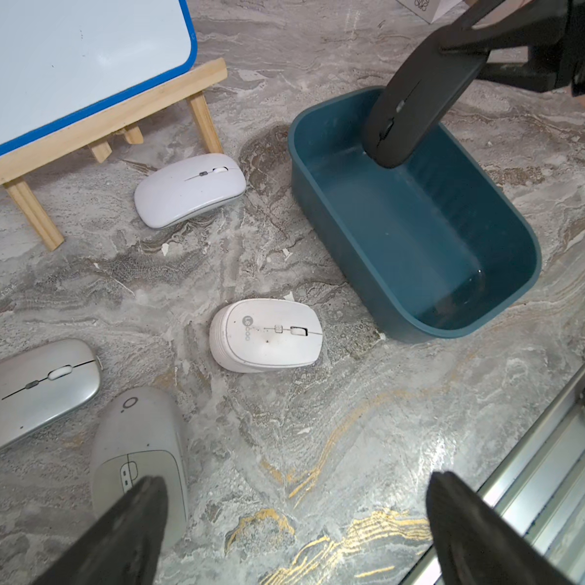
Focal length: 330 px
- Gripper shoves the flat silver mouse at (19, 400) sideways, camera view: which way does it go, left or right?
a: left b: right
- a: left
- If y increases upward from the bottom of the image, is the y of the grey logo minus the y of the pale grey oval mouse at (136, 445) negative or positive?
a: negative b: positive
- b: positive
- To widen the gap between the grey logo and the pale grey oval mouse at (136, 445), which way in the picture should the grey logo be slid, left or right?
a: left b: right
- b: right
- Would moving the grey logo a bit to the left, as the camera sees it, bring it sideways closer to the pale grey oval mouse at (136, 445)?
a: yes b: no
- a: yes
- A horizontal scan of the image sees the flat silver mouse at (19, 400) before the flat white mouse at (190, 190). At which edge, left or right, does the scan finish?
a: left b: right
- b: right
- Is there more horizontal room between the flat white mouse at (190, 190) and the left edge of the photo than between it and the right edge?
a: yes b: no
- b: no
